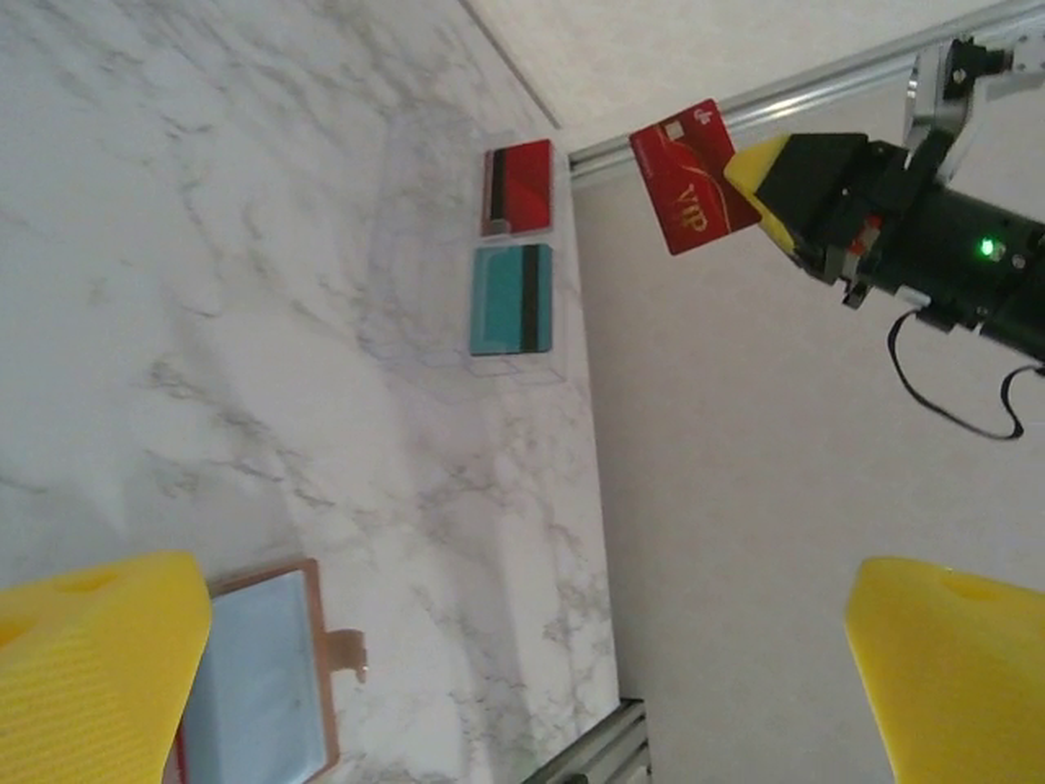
Does the right side of the frame lie nearer to the red VIP card located at column 694, row 177 than the left side does?
Yes.
If the image were flipped top to bottom before planning, on which side, left or right, would the red VIP card located at column 694, row 177 appear?
Right.
